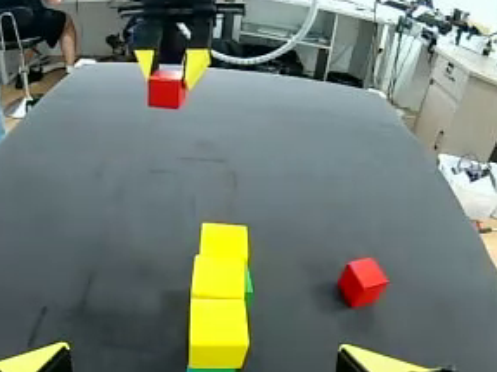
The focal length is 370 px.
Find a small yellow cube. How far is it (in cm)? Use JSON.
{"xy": [217, 277], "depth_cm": 21.2}
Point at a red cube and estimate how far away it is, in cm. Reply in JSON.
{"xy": [364, 282], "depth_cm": 28.8}
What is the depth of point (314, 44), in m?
2.338
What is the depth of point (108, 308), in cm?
29.1
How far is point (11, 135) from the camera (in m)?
0.491
